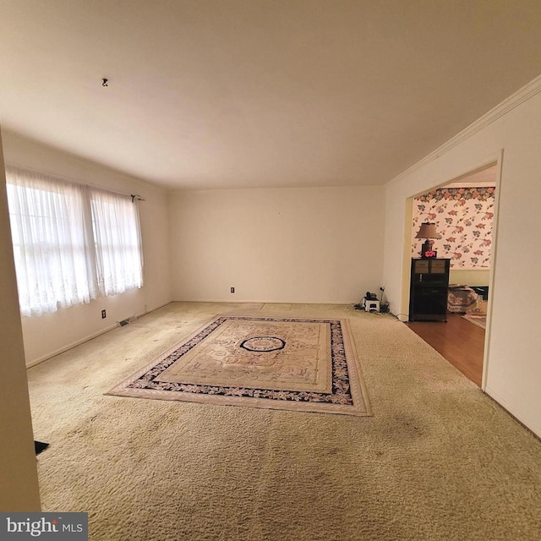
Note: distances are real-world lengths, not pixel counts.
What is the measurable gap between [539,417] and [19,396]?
110 inches

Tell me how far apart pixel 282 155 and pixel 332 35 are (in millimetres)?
2009

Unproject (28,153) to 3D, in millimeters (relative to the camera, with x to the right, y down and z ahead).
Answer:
(-2526, -1221, 2781)

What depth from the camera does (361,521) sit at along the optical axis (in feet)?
4.04

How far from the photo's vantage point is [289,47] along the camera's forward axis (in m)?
1.46

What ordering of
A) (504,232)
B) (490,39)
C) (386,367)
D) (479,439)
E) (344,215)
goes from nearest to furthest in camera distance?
1. (490,39)
2. (479,439)
3. (504,232)
4. (386,367)
5. (344,215)

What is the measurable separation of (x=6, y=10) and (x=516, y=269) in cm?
331

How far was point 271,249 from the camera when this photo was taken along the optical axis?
5.54 meters

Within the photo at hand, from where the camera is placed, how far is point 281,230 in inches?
215

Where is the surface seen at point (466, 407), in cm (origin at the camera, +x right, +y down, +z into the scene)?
(152, 106, 207)

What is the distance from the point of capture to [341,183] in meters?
5.02

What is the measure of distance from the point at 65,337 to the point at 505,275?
452cm

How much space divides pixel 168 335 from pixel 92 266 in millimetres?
1359

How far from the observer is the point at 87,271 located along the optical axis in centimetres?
349

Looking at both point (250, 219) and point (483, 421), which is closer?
point (483, 421)

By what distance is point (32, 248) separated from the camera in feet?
8.98

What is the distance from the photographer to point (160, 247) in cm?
544

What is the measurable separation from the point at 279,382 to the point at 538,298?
2.02 meters

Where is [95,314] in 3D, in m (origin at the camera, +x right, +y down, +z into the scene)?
(-2.43, 0.62, 3.71)

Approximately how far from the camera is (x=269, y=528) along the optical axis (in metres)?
1.21

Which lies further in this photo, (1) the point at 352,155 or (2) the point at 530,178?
(1) the point at 352,155

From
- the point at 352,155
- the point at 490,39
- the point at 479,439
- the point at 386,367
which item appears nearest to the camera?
the point at 490,39

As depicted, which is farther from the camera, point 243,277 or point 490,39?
point 243,277
